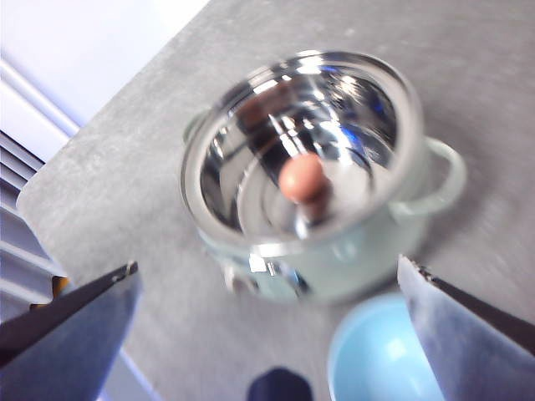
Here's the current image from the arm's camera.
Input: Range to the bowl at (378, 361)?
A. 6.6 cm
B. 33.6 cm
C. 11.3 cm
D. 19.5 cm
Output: B
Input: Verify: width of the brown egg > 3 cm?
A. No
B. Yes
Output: B
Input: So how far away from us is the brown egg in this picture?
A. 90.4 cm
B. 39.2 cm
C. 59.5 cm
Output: B
